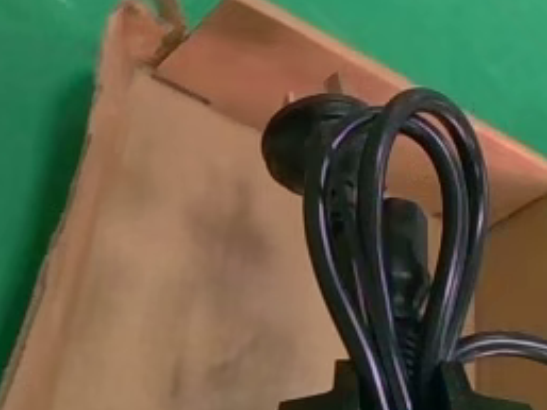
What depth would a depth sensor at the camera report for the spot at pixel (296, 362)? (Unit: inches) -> 12.1
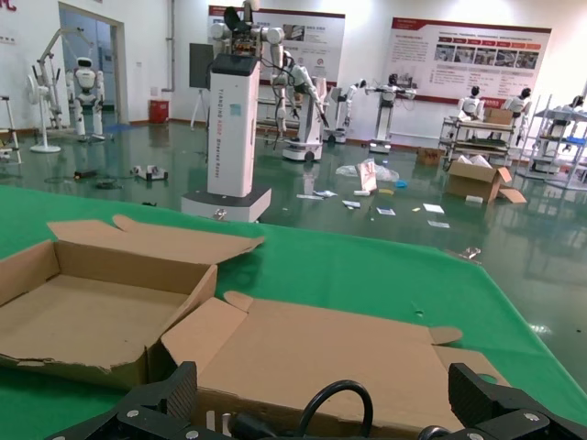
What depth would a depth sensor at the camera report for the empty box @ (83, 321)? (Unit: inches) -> 16.9
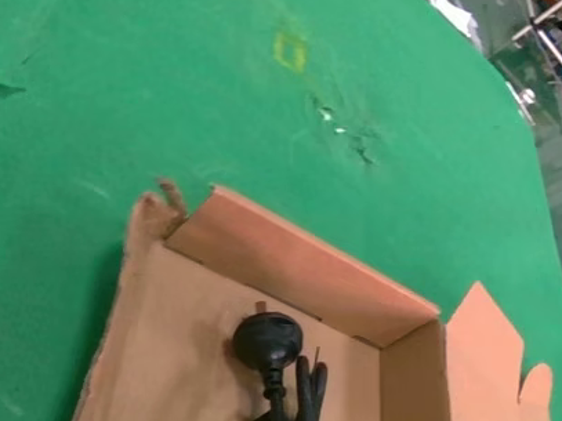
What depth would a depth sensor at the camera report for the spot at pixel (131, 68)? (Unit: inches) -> 13.6
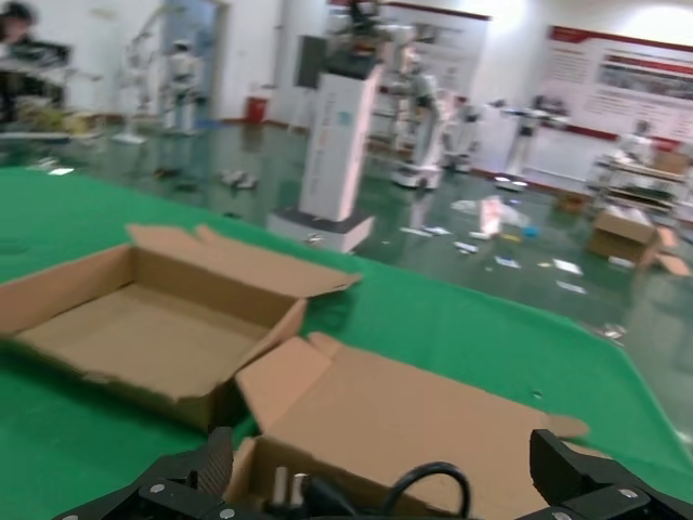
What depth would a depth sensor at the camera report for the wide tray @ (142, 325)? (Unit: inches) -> 18.7
